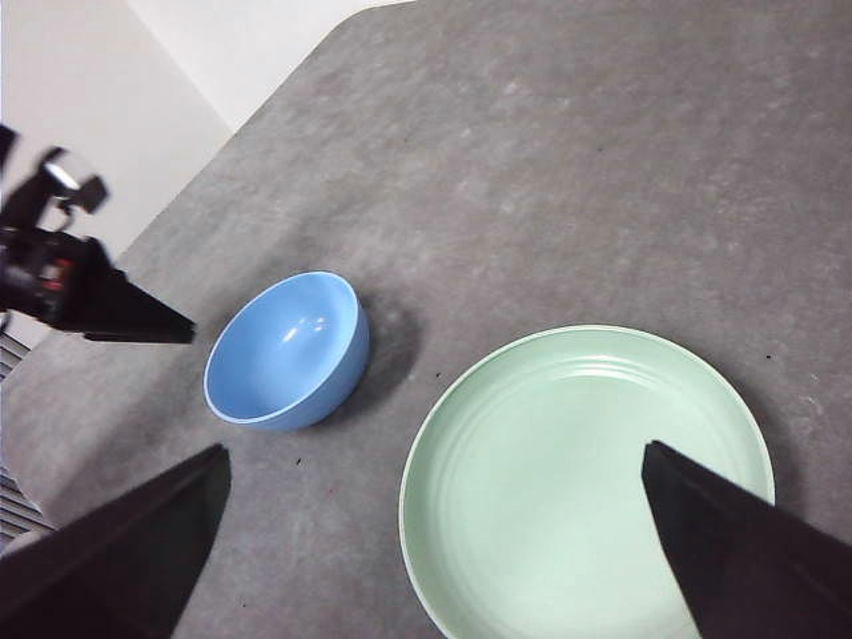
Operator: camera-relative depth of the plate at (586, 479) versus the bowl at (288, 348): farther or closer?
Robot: closer
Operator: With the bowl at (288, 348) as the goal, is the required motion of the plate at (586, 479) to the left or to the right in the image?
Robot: left
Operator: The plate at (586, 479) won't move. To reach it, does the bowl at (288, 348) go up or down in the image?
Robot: down
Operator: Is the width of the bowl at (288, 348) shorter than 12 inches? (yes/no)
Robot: yes
